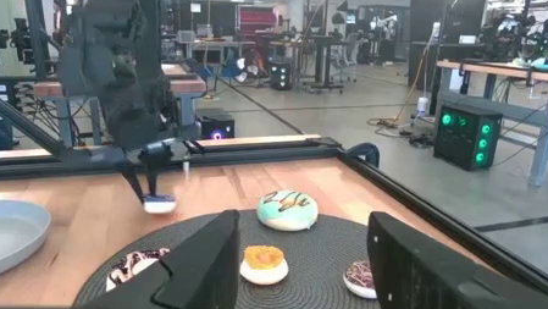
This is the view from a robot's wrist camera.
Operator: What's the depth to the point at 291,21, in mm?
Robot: 4554 mm
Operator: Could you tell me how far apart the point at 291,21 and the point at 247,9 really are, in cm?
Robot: 51.4 cm
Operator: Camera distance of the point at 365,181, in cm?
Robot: 69.7 cm
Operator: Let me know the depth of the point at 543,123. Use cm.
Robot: 266.8 cm
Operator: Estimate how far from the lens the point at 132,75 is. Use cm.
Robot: 45.3 cm
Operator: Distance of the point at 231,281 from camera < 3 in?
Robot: no
